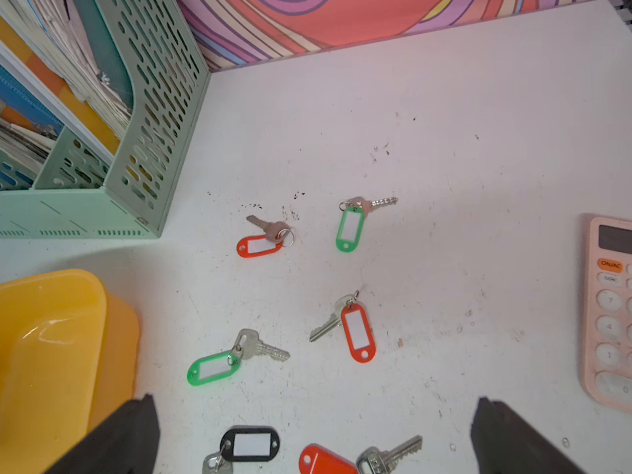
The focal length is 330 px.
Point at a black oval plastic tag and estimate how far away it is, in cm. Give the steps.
Position in the image: (248, 443)
Edges: (220, 444), (279, 444)
Apparent size = 279 - 220 = 59 px
Physical size ≈ 4.9 cm
Depth = focal length * physical size / apparent size = 330 * 4.9 / 59 = 27.4 cm
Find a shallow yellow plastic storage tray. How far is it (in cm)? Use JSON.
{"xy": [30, 369], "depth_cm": 33.6}
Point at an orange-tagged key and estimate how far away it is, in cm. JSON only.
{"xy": [327, 470], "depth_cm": 25.7}
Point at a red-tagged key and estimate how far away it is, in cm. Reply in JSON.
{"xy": [357, 327], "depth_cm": 29.9}
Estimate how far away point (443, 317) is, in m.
0.293
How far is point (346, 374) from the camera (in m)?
0.285
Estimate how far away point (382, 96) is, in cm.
42.3
